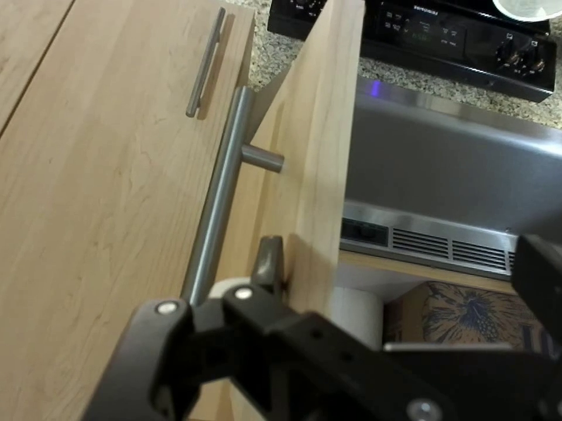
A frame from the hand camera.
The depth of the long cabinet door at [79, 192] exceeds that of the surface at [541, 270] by 15.6 inches.
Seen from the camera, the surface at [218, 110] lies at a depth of 24.1 inches.
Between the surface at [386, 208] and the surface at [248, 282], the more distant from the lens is the surface at [386, 208].
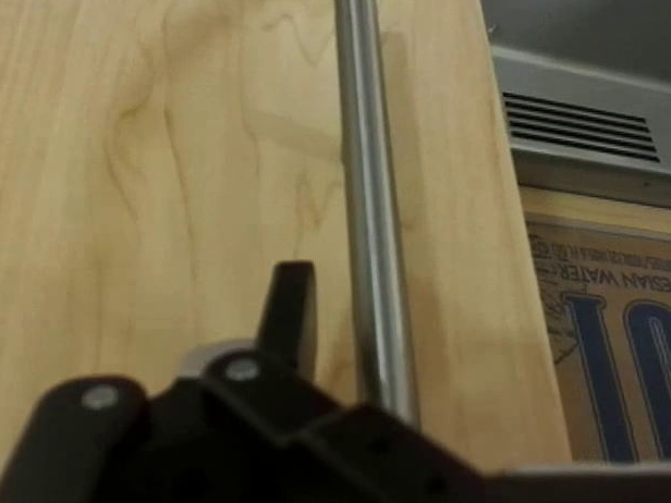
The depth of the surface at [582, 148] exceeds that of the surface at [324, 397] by 10.9 inches.
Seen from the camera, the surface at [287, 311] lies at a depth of 5.3 inches.
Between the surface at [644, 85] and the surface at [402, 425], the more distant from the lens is the surface at [644, 85].
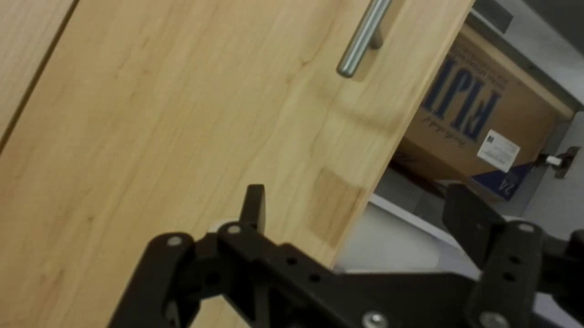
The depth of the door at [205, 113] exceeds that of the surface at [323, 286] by 7.8 inches.
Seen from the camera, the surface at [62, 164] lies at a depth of 13.0 inches.
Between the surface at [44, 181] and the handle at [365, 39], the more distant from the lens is the surface at [44, 181].
